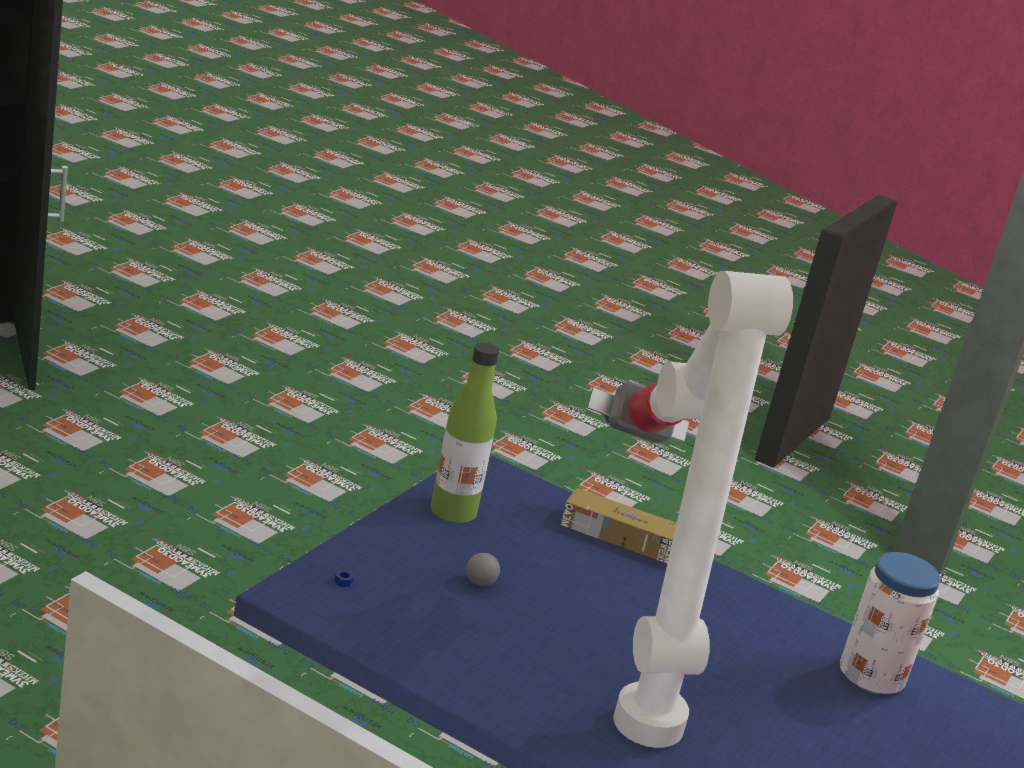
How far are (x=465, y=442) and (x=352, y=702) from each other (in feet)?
2.803

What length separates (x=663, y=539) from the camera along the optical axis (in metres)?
2.087

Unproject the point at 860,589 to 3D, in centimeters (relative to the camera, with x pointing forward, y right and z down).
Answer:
(336.3, 70.3, 41.5)

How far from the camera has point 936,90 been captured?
5.091 meters

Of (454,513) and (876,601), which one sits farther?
(454,513)

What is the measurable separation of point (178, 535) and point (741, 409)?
168.7 centimetres

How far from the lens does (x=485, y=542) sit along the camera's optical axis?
206.2 centimetres

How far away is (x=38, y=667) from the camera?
2.664 meters

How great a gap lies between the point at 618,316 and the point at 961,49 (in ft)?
4.914

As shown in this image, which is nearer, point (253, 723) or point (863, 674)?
point (253, 723)

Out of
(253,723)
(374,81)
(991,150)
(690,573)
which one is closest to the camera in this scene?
(253,723)

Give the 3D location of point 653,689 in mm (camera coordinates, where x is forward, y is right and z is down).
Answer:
(1747, 148, 320)

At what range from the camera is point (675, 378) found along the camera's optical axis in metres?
1.712

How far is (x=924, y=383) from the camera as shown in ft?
14.273

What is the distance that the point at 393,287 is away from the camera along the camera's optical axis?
425.1 cm

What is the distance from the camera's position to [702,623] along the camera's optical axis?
5.714ft

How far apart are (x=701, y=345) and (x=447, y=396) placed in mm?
2130

